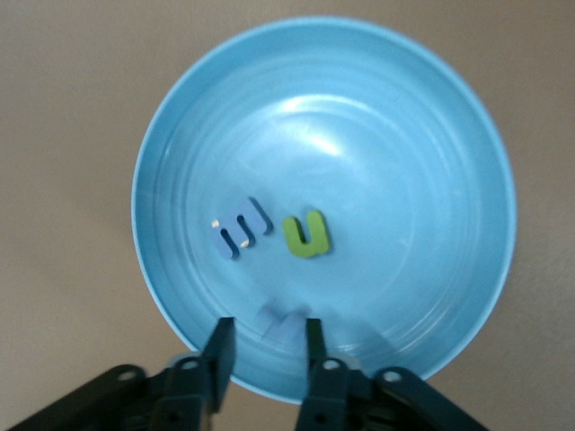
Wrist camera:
From where the picture was taken, the spot at pixel 133,214 is about 20 centimetres away.
The Euclidean distance from the blue plate @ 430,135 to the spot at pixel 37,308 measures 30 centimetres.
In camera coordinates, the blue plate @ 430,135 has a depth of 17 centimetres.
